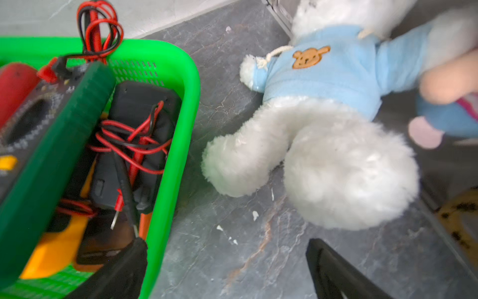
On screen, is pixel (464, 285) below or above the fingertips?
In the 2D image, pixel (464, 285) is below the fingertips.

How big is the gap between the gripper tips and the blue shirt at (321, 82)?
It's 6.5 in.

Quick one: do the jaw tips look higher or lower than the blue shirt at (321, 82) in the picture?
In the picture, the jaw tips appear lower than the blue shirt at (321, 82).

